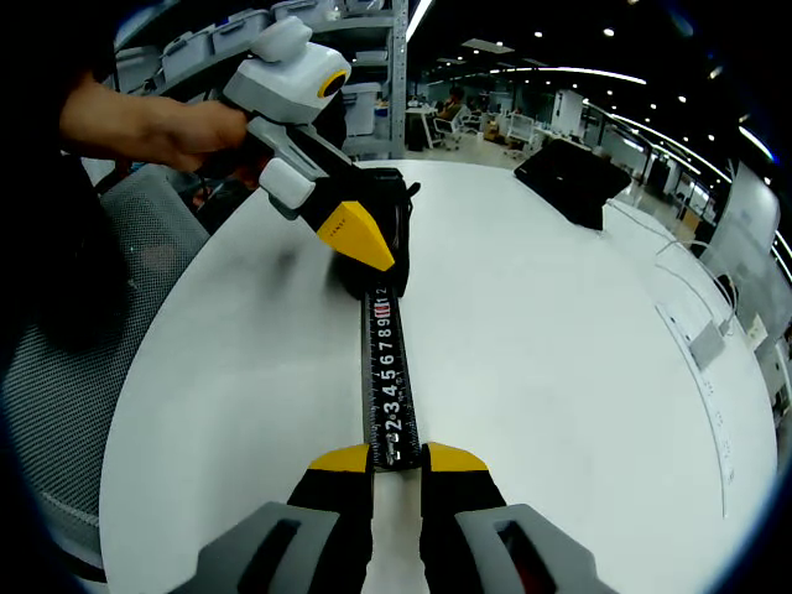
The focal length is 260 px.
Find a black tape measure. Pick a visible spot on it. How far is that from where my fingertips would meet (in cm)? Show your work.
Where the fingertips would meet: at (406, 434), depth ≈ 12.5 cm
Black tape measure: at (391, 427), depth ≈ 11.4 cm
Ahead = object depth - fingertip depth = 11.4 - 12.5 = -1.1 cm
Right of the fingertips ≈ -0.7 cm
Down from the fingertips ≈ -1.0 cm
Distance = √(ahead² + right² + down²) = √((-1.1)² + (-0.7)² + (-1.0)²) = 1.6 cm
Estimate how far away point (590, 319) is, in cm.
19.7
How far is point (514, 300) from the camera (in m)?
0.210
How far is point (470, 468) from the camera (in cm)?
8.2
